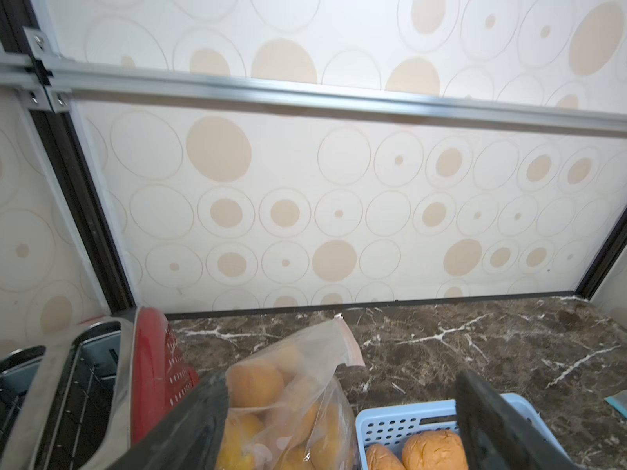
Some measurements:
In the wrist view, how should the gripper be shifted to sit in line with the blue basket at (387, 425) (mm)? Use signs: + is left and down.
(-61, 282)

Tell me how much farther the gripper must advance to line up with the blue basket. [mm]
142

